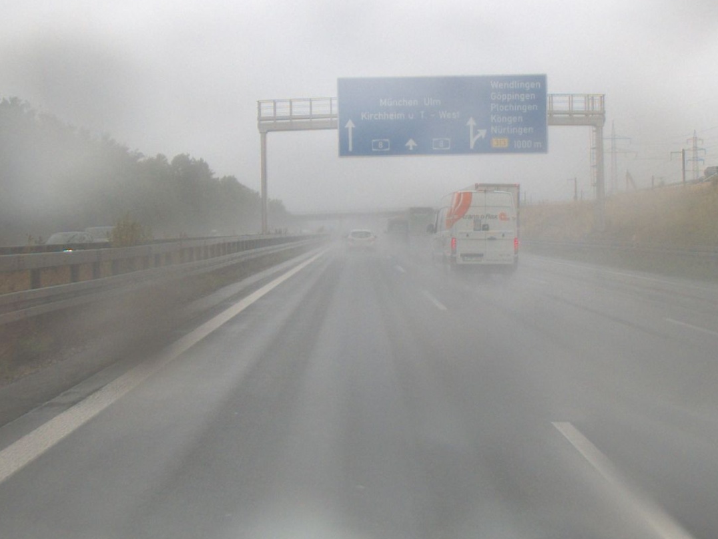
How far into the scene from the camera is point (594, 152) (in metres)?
65.7

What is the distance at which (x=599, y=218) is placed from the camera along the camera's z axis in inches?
2601

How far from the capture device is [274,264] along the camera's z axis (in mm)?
66656

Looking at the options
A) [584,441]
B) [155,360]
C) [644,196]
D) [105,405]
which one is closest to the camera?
[584,441]

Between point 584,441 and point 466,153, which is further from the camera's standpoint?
point 466,153

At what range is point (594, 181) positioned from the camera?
6586 cm

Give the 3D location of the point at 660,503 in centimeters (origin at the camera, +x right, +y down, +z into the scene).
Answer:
(172, 126, 614)

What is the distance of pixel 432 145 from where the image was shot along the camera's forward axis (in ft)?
218

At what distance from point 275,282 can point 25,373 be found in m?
55.5

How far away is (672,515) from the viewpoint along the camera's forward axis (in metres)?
5.83

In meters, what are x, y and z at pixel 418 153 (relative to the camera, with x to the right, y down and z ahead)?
(3.71, -6.88, 66.44)

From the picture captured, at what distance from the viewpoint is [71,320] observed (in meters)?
14.8

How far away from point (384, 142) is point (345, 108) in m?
3.13

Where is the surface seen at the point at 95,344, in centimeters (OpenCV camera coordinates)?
(-344, 94, 1421)

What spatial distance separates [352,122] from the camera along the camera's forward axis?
218 ft

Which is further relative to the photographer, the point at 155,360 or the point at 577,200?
the point at 577,200

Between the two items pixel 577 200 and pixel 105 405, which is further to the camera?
pixel 577 200

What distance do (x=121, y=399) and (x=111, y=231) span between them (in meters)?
11.2

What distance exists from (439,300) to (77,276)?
5091cm

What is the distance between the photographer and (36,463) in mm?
7131

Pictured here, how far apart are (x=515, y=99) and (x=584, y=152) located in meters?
5.33

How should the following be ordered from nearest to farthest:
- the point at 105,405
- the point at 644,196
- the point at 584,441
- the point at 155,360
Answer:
the point at 584,441 → the point at 105,405 → the point at 155,360 → the point at 644,196

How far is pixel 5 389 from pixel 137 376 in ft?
4.19
